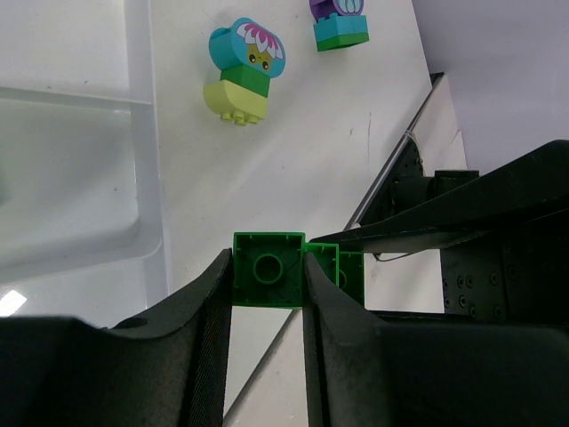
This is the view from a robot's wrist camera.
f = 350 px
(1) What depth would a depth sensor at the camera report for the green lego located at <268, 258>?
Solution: Depth: 6.0 inches.
